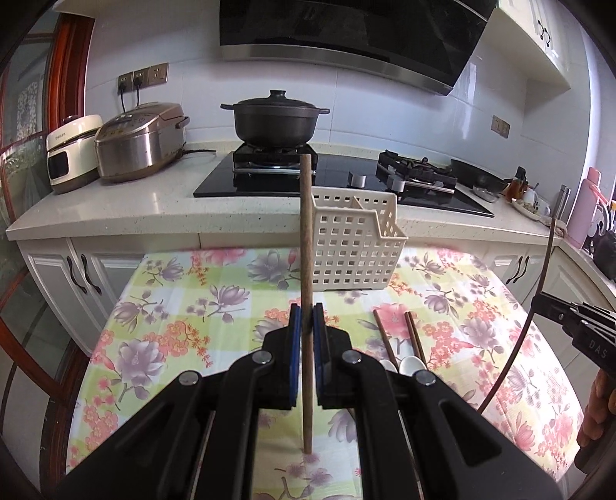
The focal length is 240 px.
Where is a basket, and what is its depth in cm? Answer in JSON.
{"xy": [358, 244], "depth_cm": 33.4}
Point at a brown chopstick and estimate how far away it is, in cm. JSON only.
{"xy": [414, 335], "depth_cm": 30.9}
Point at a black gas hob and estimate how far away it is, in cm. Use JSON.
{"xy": [225, 181], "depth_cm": 48.9}
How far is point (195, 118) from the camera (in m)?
0.76
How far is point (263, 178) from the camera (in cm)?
52.7
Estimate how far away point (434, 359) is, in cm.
27.6
